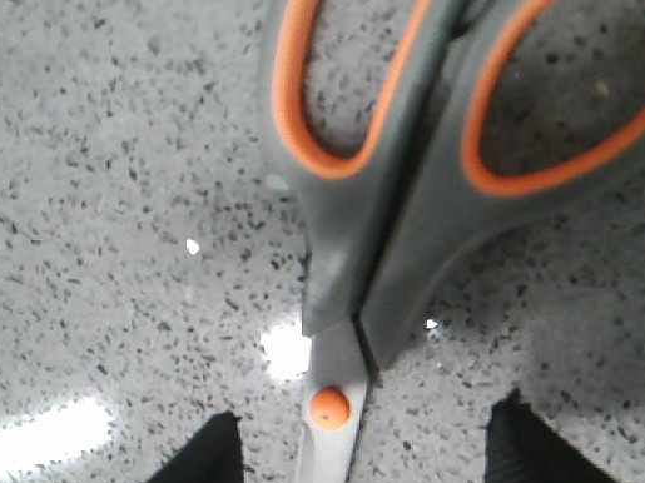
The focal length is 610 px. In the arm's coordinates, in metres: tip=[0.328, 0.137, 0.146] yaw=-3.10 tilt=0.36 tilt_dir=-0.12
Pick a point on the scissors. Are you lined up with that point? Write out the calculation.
Scissors: pixel (390, 232)
Going straight down, the gripper lands at: (414, 382)
Offset right in the image ≈ -0.003 m
Offset up in the image ≈ 0.038 m
Image right, in the arm's axes = (cos(yaw), sin(yaw)) = (cos(-3.10), sin(-3.10)) = (-0.999, -0.042)
Image up, in the arm's axes = (-sin(yaw), cos(yaw)) = (0.042, -0.999)
Move = offset right * image right + offset up * image up = -0.003 * (-0.999, -0.042) + 0.038 * (0.042, -0.999) = (0.005, -0.038) m
Target = tip + move = (0.328, 0.137) + (0.005, -0.038) = (0.333, 0.099) m
Distance to move = sqrt(0.005^2 + (-0.038)^2) = 0.038 m
Lined up (within 0.02 m)? 0.038 >= 0.02, so no
